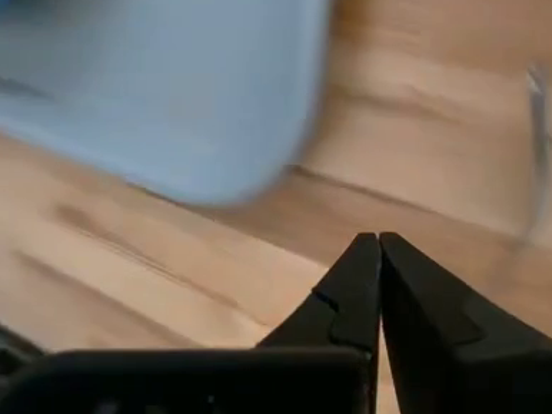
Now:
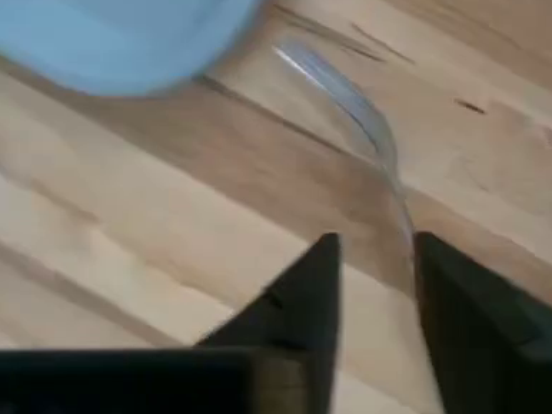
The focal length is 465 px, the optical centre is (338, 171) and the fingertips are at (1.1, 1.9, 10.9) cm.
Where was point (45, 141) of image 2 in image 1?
[188, 244]
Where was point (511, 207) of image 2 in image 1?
out of view
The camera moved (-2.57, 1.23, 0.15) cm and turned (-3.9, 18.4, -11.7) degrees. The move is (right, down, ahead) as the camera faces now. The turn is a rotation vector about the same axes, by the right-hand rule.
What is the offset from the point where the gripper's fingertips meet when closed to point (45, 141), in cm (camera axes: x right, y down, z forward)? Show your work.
Match in image 1: (188, 244)
Lens distortion: small
Corrected for the turn = (188, 244) rotated by (3.9, -18.4, 11.7) degrees = (-12, 168)
Disparity in x = -12 - 45 = -57 px
Pixels from centre = -12 - 338 = -350 px
Depth = (focal length × move right - pixels from centre × move ahead) / disparity = (465 × (-2.57) - (-350) × 0.15) / (-57) = (-1195.05 - (-52.5)) / (-57) = -1142.55 / (-57) = 20.0 cm
Right of the camera ≈ -12.8 cm
Down from the camera ≈ -1.3 cm
Offset = (right, down, depth) - fingertips = (-12.8, -1.3, 20.0) - (1.1, 1.9, 10.9) = (-13.9, -3.2, 9.1) cm
If I closed now, would that point be between the fingertips? no
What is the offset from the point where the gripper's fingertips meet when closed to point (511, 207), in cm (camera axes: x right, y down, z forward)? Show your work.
Match in image 1: out of view, so can't triangulate
Depth by eye ≈ 17.4 cm
Right of the camera = (x - centre x) × depth / focal length = (511 - 338) × 17.4 / 465 = 6.5 cm
Down from the camera = (y - centre y) × depth / focal length = (207 - 171) × 17.4 / 465 = 1.3 cm
Offset = (right, down, depth) - fingertips = (6.5, 1.3, 17.4) - (1.1, 1.9, 10.9) = (5.4, -0.6, 6.5) cm
If I closed now, would that point be between the fingertips? no
